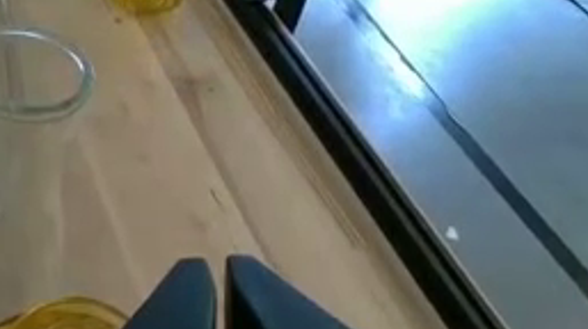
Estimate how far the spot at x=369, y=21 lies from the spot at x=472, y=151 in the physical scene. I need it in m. 0.67 meters
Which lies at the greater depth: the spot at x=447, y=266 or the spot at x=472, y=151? The spot at x=472, y=151
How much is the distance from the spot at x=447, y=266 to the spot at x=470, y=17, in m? 2.63 meters
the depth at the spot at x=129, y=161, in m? 0.49 meters
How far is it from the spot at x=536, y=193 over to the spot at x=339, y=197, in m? 1.85 meters
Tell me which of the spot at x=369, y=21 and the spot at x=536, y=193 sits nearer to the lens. The spot at x=536, y=193
